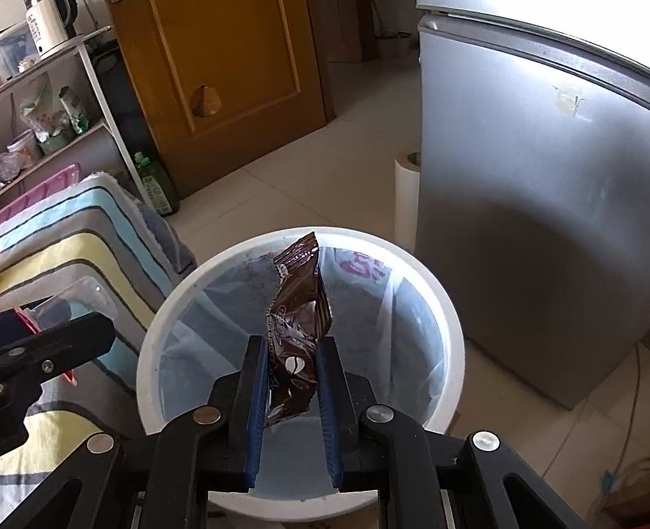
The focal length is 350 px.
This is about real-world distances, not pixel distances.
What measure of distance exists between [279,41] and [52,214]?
1175 millimetres

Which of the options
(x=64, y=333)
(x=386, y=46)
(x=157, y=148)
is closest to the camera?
(x=64, y=333)

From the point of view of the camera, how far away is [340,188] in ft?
3.884

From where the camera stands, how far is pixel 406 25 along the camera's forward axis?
103.08 inches

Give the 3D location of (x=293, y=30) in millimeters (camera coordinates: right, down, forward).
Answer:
(-102, -942, 1176)

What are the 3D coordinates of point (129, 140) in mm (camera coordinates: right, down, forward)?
(-703, -455, 1067)

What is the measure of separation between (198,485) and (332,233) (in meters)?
0.265

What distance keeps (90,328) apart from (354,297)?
255 millimetres

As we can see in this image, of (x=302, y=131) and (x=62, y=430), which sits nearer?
(x=62, y=430)

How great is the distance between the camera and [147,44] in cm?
85.4

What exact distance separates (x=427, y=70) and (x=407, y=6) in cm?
303.4

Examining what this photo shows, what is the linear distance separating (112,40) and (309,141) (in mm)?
950

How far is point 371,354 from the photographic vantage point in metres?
0.359

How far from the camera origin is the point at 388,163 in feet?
4.172

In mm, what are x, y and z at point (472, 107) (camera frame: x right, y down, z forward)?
(206, -211, 413)

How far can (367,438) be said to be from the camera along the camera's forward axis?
7.7cm

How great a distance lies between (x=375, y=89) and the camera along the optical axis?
75.04 inches

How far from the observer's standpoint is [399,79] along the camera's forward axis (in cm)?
204.0

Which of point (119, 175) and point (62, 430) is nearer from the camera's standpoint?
point (62, 430)

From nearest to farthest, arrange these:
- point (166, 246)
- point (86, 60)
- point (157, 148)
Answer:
1. point (166, 246)
2. point (86, 60)
3. point (157, 148)

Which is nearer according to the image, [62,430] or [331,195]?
[62,430]

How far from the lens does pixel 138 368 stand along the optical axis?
230mm

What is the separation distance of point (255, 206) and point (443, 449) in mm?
1142
